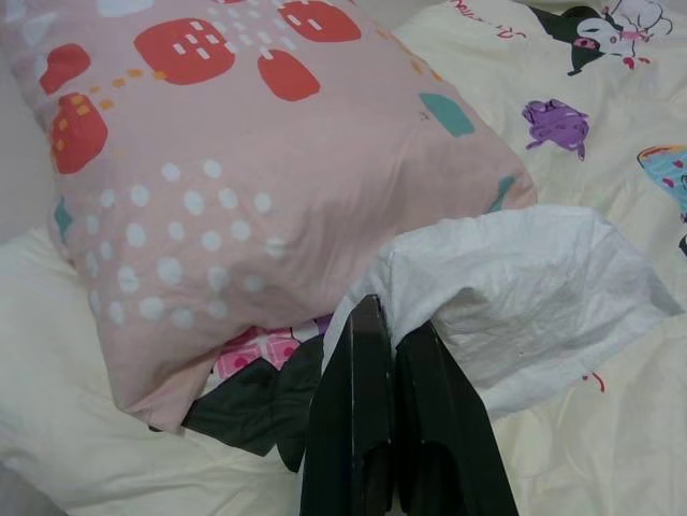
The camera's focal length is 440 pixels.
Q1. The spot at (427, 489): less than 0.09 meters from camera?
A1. Yep

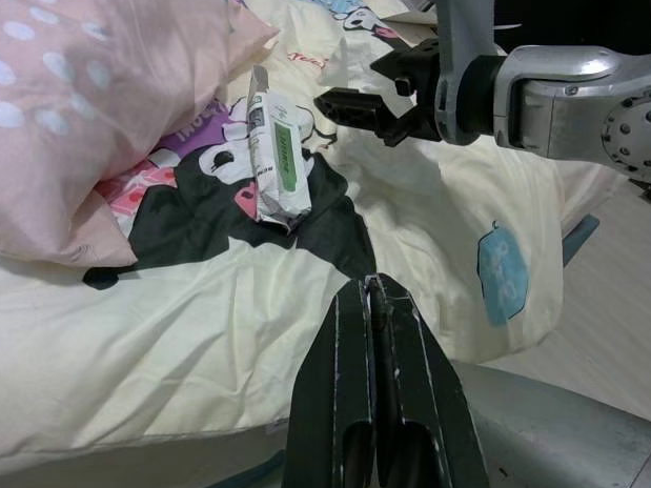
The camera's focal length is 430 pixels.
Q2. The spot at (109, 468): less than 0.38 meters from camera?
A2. Yep

